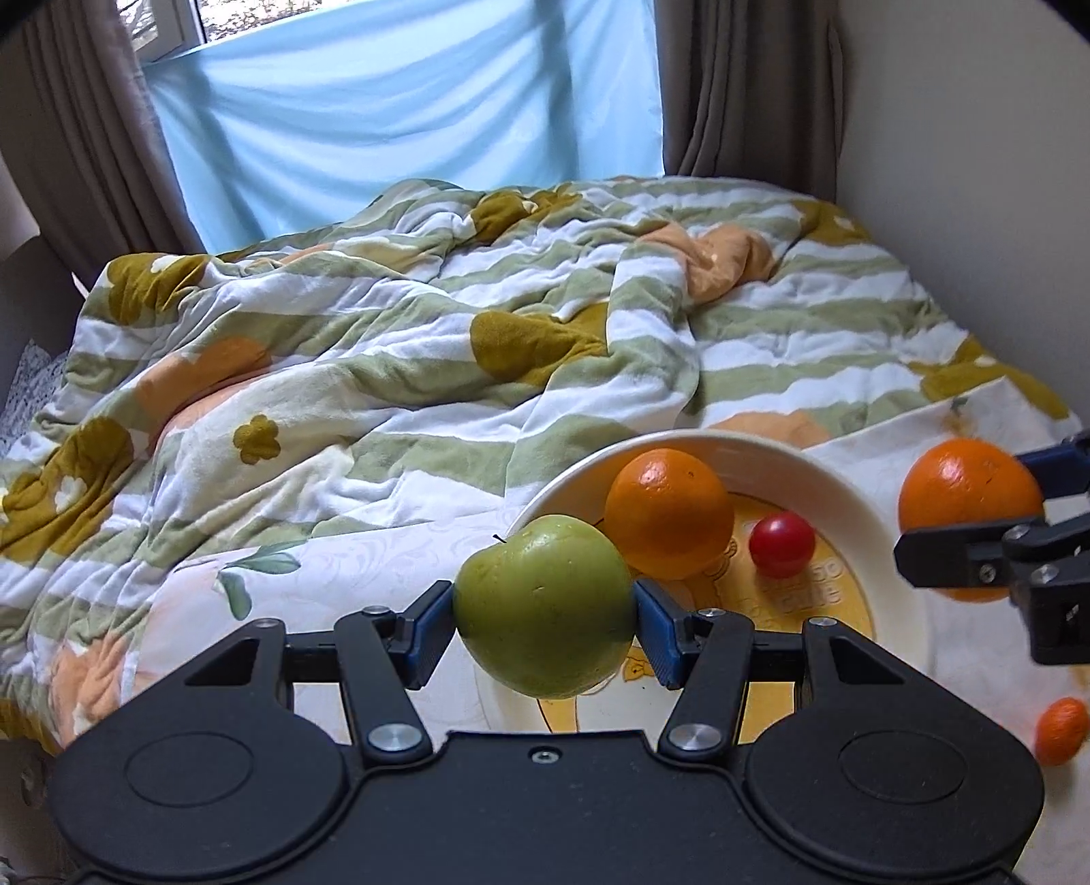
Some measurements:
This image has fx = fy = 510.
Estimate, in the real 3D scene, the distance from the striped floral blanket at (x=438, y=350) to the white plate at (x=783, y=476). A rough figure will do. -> 18 in.
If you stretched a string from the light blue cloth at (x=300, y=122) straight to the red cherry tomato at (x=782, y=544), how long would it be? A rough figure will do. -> 55 in.
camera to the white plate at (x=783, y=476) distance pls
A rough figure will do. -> 9 in.
